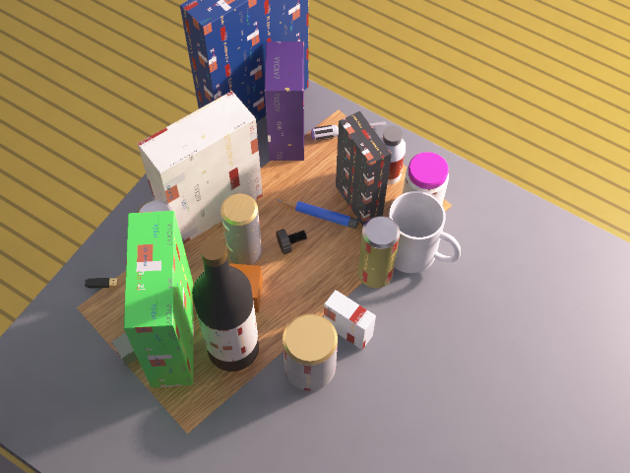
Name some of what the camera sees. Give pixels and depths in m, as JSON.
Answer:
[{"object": "bolt", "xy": [288, 239], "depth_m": 1.323}, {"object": "marker", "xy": [322, 213], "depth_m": 1.370}]

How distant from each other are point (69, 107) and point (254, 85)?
3.406 feet

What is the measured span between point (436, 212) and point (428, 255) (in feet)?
0.215

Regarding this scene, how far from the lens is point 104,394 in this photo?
1.241 meters

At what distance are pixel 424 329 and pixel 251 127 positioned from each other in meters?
0.391

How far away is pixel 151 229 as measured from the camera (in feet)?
3.702

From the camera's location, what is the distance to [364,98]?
2294 millimetres

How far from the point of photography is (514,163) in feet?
7.201

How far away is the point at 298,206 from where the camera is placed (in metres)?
1.377

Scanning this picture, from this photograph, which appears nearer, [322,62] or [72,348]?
[72,348]

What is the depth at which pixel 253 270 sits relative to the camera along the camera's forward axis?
4.198 ft

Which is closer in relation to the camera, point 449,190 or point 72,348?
point 72,348

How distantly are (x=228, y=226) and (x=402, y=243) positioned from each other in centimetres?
25.3

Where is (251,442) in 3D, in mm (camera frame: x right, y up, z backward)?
(-88, -286, -1208)

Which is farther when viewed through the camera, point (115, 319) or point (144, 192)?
point (144, 192)

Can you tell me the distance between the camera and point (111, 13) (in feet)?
7.994

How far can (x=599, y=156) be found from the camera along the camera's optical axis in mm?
2206

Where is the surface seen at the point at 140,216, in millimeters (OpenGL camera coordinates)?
(-228, 26, -1138)
